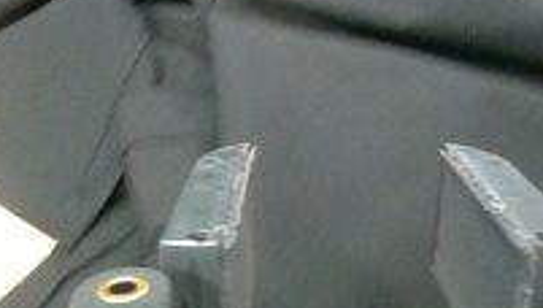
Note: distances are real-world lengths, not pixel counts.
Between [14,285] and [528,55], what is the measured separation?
0.19 m

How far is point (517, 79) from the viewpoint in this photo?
20.3 centimetres

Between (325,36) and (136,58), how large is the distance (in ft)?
0.28

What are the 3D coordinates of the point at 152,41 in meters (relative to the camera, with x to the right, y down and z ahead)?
(-0.052, -0.050, 0.262)

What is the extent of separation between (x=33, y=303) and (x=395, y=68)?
5.70 inches

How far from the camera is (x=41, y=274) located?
0.664ft

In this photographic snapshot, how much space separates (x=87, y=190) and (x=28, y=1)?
119mm

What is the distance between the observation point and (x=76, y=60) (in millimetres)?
261

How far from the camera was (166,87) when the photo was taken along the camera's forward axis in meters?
0.24

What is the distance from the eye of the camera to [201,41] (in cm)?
25.7

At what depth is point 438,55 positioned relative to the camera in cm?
21.1

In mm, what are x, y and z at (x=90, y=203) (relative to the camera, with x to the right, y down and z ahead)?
(-66, 18, 217)

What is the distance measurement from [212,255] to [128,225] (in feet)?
0.46

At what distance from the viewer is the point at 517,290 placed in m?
0.07

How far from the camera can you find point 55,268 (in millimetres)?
203

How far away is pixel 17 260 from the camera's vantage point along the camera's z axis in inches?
8.26

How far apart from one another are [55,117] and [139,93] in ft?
0.12

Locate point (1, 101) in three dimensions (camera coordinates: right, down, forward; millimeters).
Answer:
(-116, -23, 257)
